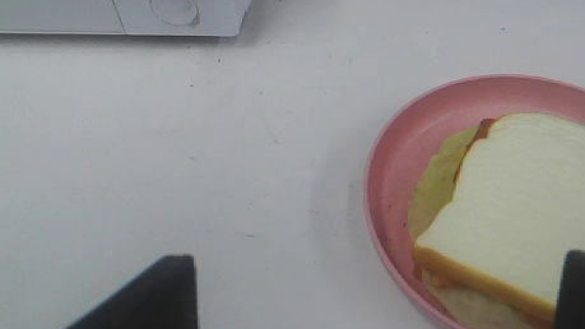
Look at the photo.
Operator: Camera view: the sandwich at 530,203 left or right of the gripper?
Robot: Right, I think.
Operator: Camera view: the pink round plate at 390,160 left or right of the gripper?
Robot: Right, I think.
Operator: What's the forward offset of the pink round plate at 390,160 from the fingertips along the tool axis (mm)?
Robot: Still 299 mm.
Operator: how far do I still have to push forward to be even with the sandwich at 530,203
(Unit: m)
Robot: 0.228 m or so.
